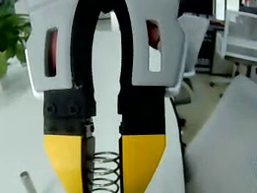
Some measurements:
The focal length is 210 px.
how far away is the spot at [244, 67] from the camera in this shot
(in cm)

About 252.9cm.

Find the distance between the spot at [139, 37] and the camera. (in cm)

About 9.8cm.

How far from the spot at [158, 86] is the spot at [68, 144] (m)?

About 0.051m.

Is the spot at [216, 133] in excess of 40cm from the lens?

No.

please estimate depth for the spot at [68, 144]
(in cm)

About 9.5cm.

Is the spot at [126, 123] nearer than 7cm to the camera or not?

No.

